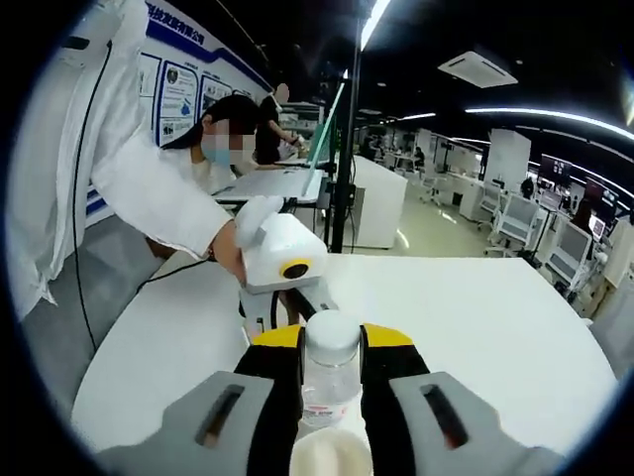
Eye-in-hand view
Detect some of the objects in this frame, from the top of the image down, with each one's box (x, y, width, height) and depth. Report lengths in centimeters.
1. wall poster: [156, 61, 42, 85], 142.3 cm
2. white office chair: [419, 175, 17, 27], 430.0 cm
3. white office chair: [432, 177, 17, 29], 411.7 cm
4. white cabinet: [460, 181, 27, 40], 321.3 cm
5. white office chair: [477, 182, 24, 48], 278.2 cm

